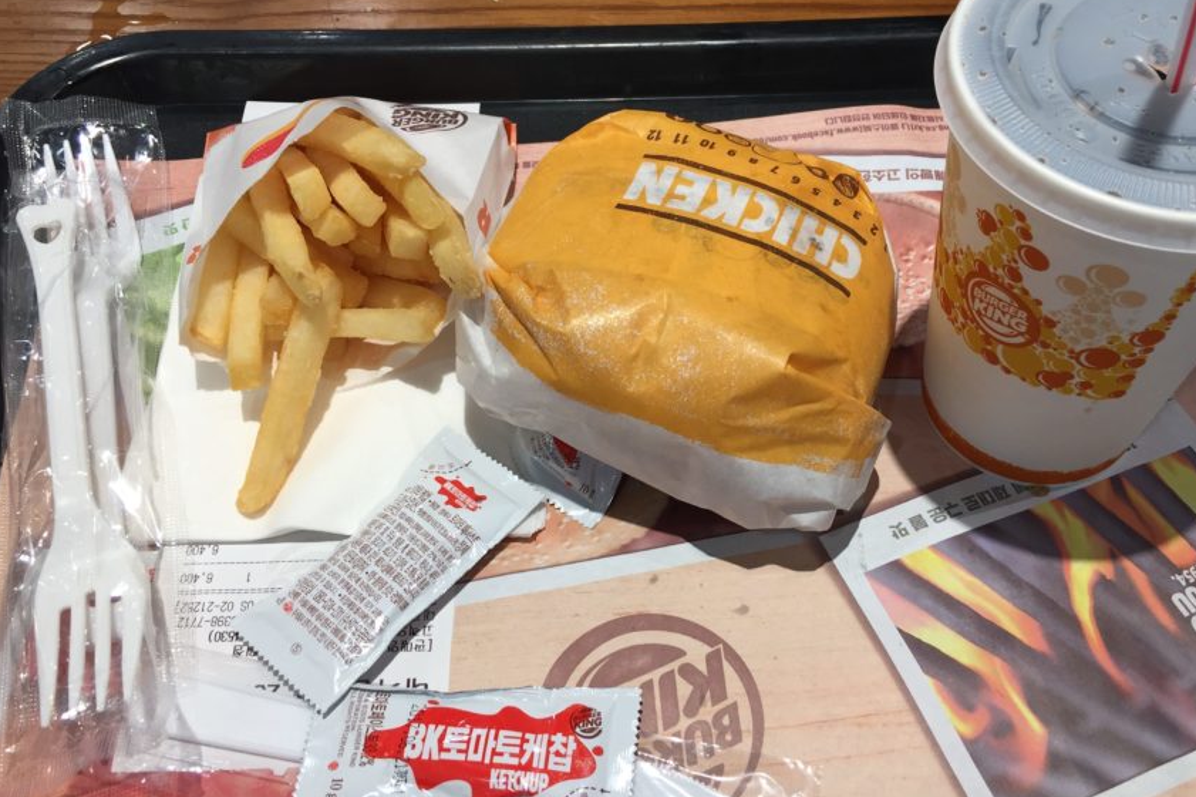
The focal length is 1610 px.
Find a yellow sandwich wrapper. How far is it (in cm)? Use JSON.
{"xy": [693, 316], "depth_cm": 40.8}
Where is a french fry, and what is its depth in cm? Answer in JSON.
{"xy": [290, 393], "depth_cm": 43.3}
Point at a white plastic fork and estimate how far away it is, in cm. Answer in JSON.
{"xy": [74, 504], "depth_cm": 44.6}
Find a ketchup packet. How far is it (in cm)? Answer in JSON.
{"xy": [475, 764], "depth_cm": 40.9}
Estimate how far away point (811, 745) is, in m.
0.416
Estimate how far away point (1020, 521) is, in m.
0.449
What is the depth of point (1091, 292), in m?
0.374
